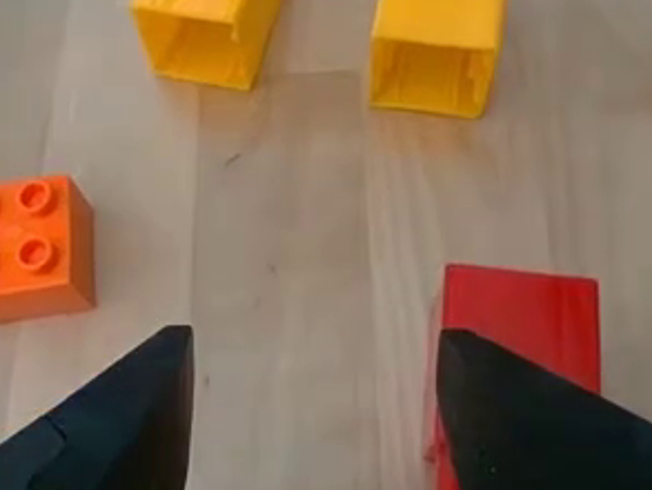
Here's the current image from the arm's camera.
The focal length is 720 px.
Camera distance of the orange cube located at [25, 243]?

Around 0.173 meters.

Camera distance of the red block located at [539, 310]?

Around 0.153 meters.

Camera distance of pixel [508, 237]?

Around 0.194 meters.

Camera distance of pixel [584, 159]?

Around 0.203 meters.

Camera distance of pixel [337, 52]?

Around 0.220 meters.

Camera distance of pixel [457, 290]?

Around 0.156 meters.

